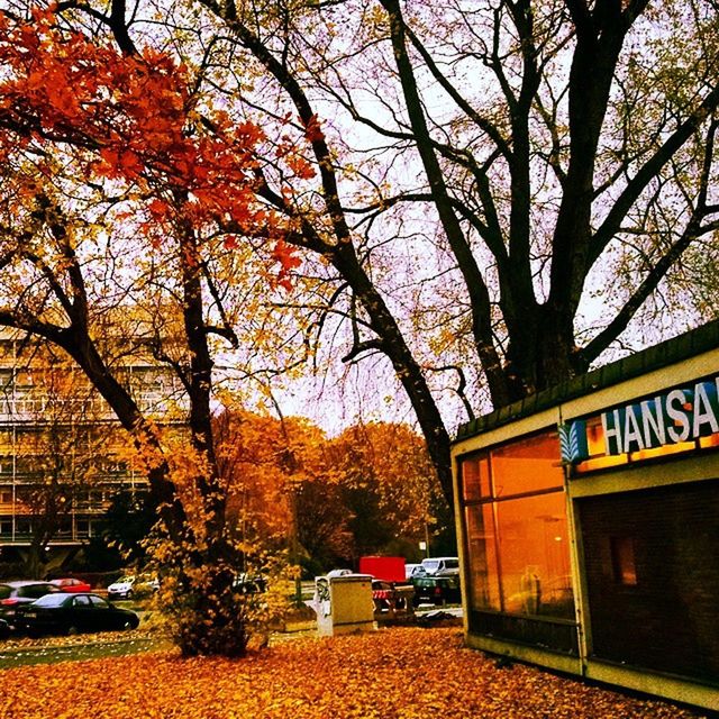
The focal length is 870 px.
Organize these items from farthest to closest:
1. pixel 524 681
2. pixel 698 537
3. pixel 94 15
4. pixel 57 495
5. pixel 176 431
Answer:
pixel 57 495
pixel 176 431
pixel 94 15
pixel 524 681
pixel 698 537

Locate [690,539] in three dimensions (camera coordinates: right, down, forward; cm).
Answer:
(328, 179, 862)

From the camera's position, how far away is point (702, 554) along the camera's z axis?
8453 mm

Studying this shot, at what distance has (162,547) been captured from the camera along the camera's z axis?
578 inches

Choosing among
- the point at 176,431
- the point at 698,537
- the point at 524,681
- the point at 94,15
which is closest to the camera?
the point at 698,537

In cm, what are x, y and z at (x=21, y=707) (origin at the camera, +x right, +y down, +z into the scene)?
(-404, 416, 1041)

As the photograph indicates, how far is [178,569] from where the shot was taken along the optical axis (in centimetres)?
1480

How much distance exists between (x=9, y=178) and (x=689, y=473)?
25.8 feet

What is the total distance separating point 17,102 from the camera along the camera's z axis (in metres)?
7.31

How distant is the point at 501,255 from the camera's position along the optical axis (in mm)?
15172

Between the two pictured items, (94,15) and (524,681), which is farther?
(94,15)

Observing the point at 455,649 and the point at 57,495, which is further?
the point at 57,495

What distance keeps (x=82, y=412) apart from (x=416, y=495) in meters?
11.1

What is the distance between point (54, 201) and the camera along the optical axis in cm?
1267

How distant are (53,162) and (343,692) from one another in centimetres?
714

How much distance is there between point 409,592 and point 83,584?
23192mm

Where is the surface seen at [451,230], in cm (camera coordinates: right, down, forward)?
(159, -223, 1510)

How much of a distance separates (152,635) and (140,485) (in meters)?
50.7

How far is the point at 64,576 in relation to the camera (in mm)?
57438

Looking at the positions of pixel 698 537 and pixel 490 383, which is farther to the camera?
pixel 490 383

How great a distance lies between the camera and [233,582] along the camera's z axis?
1493 centimetres

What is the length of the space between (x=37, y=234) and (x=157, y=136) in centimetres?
544

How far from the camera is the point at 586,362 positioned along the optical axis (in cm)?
1542
